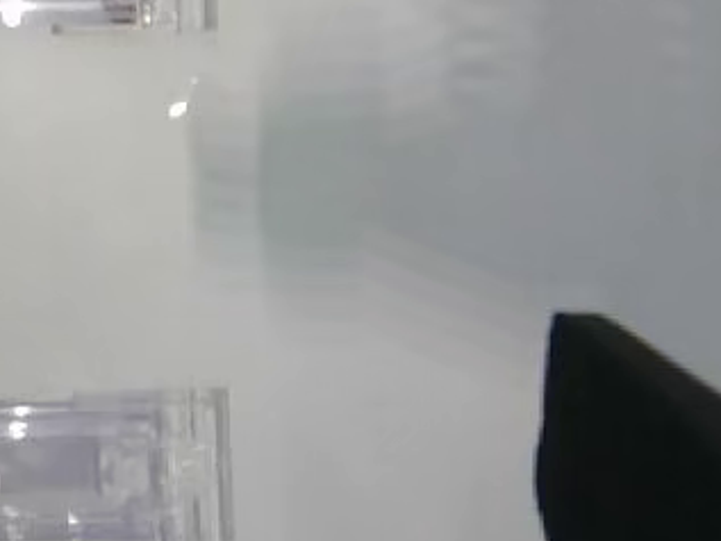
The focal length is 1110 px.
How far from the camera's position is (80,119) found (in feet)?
0.834

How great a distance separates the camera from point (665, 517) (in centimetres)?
9.9

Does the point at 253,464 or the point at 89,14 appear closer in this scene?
the point at 89,14

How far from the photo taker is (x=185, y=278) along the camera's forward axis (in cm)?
26.4

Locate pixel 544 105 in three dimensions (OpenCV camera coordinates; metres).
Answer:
(0.042, -0.038, 0.260)

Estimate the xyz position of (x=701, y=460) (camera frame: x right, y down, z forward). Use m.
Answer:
(0.026, 0.014, 0.093)

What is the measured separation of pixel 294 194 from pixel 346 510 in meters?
0.079

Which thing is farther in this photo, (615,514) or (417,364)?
(417,364)

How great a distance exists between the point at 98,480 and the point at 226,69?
106mm

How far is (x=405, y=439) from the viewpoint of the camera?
27.7 centimetres

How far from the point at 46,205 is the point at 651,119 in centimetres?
14.2

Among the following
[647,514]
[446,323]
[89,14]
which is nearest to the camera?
[647,514]

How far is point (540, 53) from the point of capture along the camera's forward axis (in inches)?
10.12

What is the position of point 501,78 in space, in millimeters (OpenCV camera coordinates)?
(32, -44, 258)

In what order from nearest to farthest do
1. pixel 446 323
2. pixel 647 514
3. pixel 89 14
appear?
pixel 647 514 → pixel 89 14 → pixel 446 323

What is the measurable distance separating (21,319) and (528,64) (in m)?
0.134

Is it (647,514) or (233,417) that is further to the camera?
(233,417)

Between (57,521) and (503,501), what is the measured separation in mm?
109

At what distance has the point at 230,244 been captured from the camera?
263 millimetres

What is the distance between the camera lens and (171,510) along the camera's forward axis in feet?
0.910

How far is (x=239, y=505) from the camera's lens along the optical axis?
0.278 metres

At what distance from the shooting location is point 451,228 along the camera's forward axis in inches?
10.44

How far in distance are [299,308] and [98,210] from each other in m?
0.053
